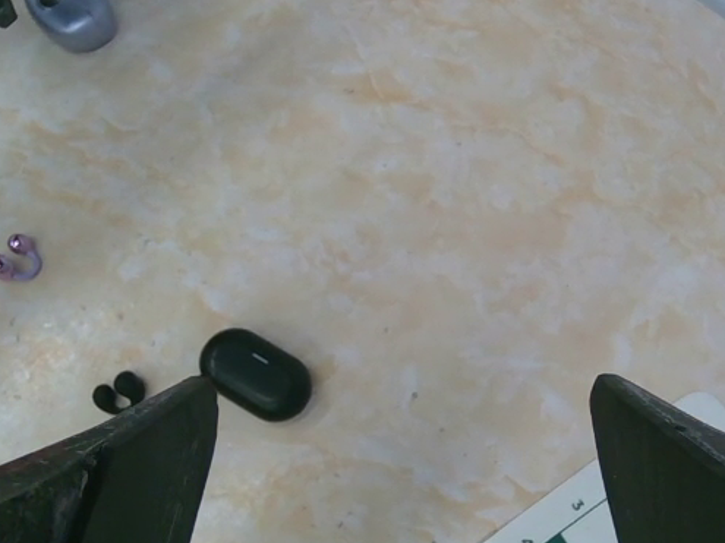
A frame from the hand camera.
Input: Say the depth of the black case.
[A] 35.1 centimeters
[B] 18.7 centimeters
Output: [A]
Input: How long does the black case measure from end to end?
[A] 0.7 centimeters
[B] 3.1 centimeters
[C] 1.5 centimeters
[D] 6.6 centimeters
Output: [D]
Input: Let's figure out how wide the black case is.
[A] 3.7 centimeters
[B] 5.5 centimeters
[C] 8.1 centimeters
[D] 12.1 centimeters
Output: [A]
